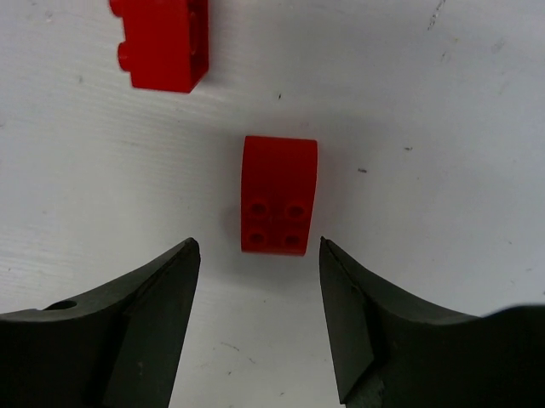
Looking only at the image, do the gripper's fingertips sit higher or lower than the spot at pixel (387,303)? higher
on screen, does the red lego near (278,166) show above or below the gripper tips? above
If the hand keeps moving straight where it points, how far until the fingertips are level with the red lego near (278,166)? 2.0 cm
